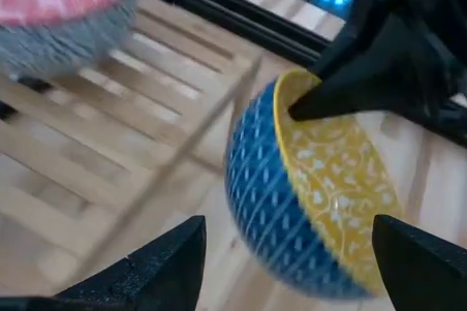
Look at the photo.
If we only count the gripper's forward direction, how far is the patterned bowl seen at 309,243 from the fingertips?
1) 26 millimeters
2) 46 millimeters
1
Where does the patterned bowl seen at 309,243 sit, left or right, with respect to the gripper?
1) left
2) right
2
In the gripper's own coordinates, how far up or down is the patterned bowl seen at 309,243 from its approach axis?
1) up: 21 millimeters
2) down: 21 millimeters
2
